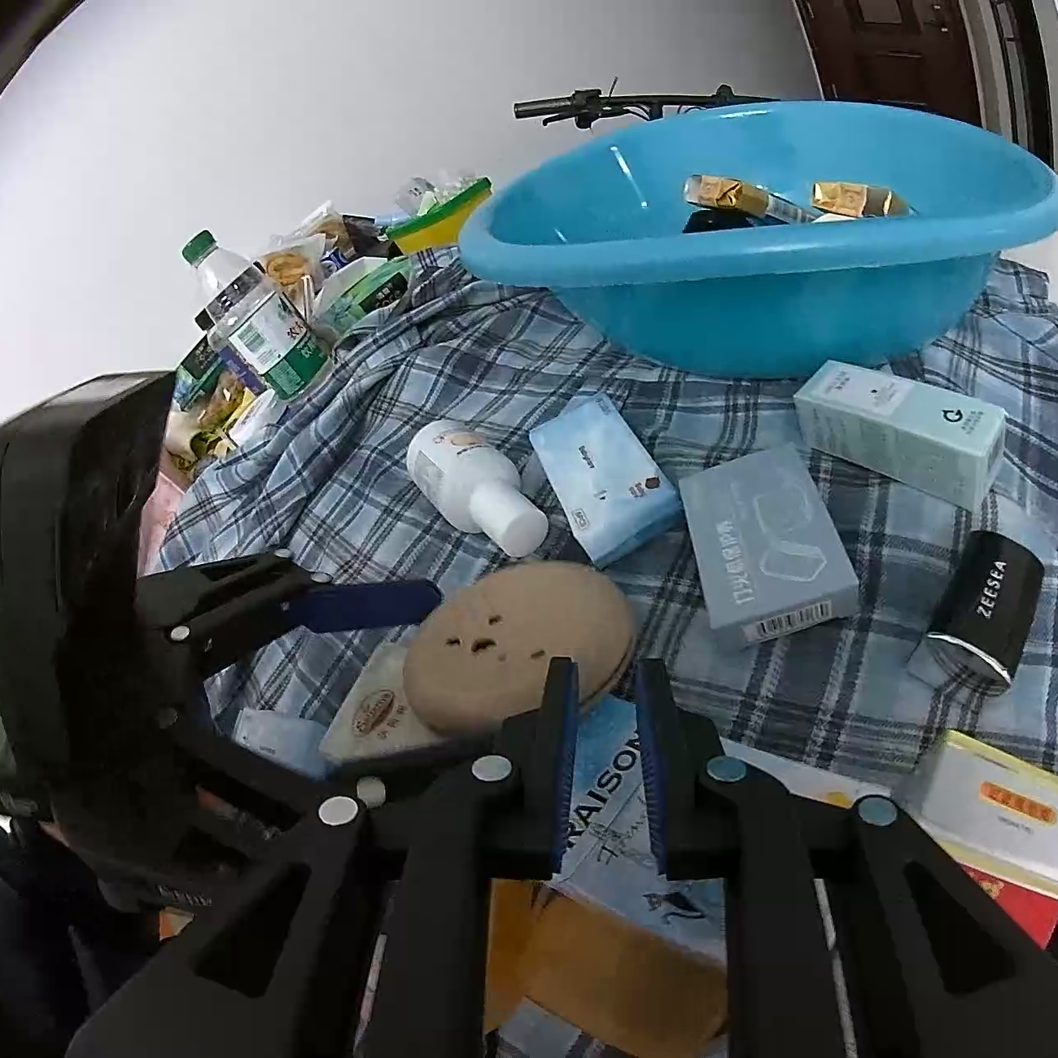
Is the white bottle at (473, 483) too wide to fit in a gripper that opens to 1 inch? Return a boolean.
true
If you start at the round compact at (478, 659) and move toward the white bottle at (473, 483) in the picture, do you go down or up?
up
